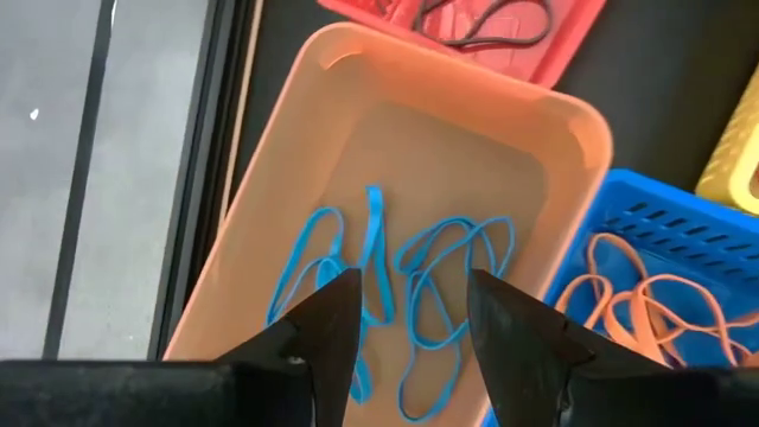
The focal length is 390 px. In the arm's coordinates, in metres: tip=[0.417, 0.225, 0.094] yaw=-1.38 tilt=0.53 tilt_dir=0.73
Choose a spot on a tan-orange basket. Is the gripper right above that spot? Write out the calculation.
Tan-orange basket: pixel (498, 155)
Going straight down, the gripper lands at: (455, 271)
Gap right in the image ≈ 0.024 m
Gap up in the image ≈ 0.060 m
Image right, in the arm's axes = (cos(yaw), sin(yaw)) = (cos(-1.38), sin(-1.38)) = (0.190, -0.982)
Image up, in the arm's axes = (-sin(yaw), cos(yaw)) = (0.982, 0.190)
Move = gap right · image right + gap up · image up = 0.024 · (0.190, -0.982) + 0.060 · (0.982, 0.190) = (0.063, -0.012) m
Target = tip + move = (0.417, 0.225) + (0.063, -0.012) = (0.480, 0.213) m
Length of the move = √(0.063² + (-0.012)²) = 0.064 m
Lined up (within 0.02 m)? 0.064 ≥ 0.02, so no
